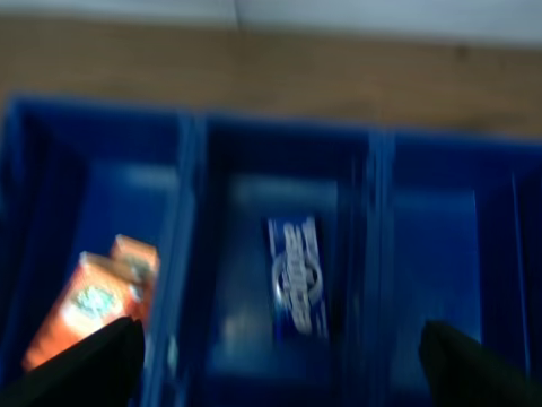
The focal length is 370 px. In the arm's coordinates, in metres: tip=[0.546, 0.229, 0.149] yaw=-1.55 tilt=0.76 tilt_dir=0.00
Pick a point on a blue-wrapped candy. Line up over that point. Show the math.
Blue-wrapped candy: pixel (297, 277)
Where the gripper would land: (282, 312)
Error right in the picture ≈ 0.008 m
Error up in the picture ≈ 0.021 m
Picture right, in the arm's axes = (cos(yaw), sin(yaw)) = (cos(-1.55), sin(-1.55)) = (0.021, -1.000)
Picture up, in the arm's axes = (-sin(yaw), cos(yaw)) = (1.000, 0.021)
Move = error right × picture right + error up × picture up = 0.008 × (0.021, -1.000) + 0.021 × (1.000, 0.021) = (0.021, -0.008) m
New position = tip + move = (0.546, 0.229) + (0.021, -0.008) = (0.567, 0.221) m
Distance to move = √(0.021² + (-0.008)²) = 0.022 m
Already lined up (within 0.02 m)? 0.022 ≥ 0.02, so no
